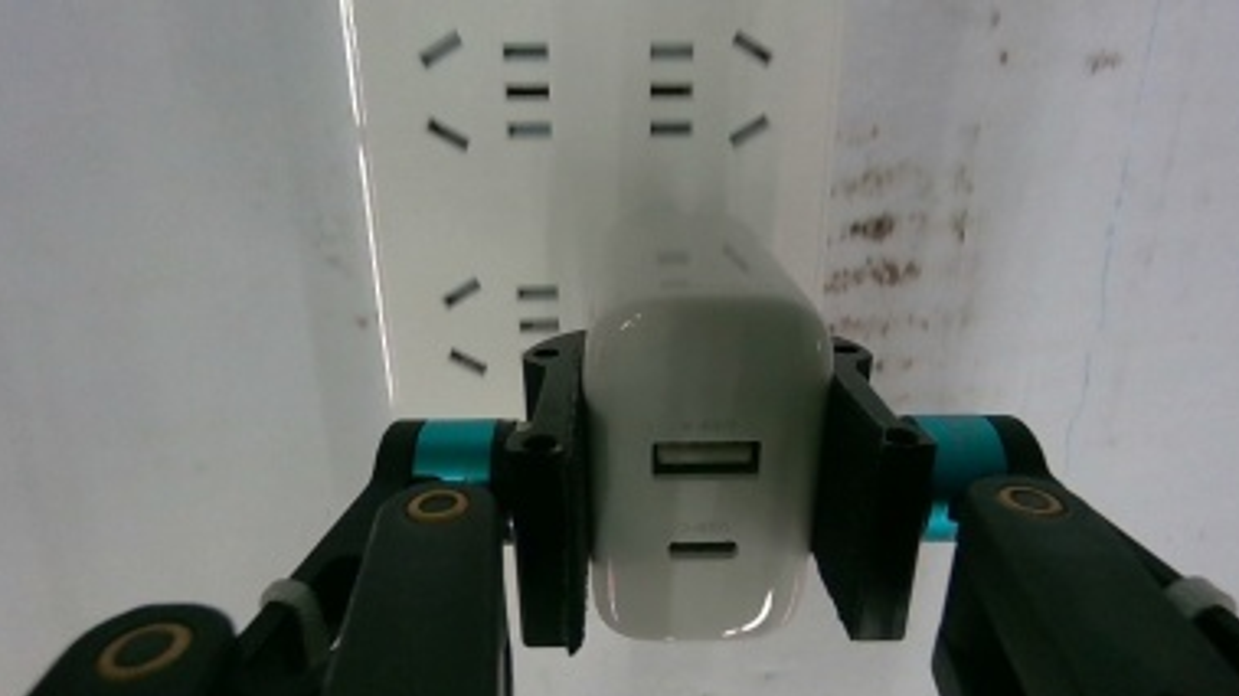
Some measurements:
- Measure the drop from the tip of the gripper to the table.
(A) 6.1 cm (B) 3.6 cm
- A
